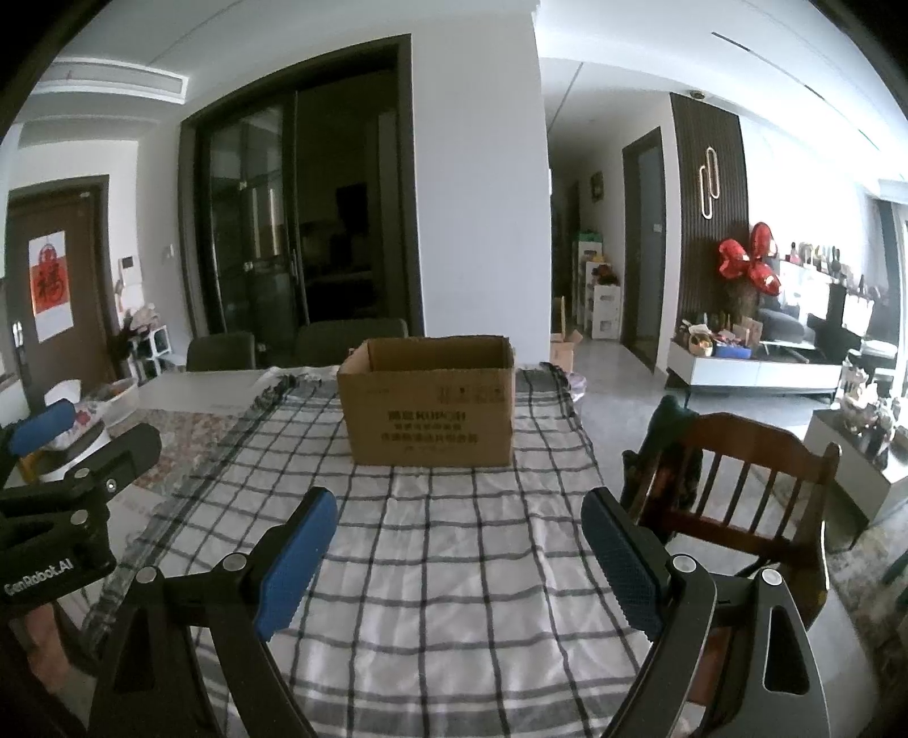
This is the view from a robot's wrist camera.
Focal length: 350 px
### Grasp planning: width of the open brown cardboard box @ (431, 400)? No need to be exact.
23 centimeters

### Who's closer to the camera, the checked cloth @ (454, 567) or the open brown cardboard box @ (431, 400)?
the checked cloth

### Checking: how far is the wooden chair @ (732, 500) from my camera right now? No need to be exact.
42 centimeters

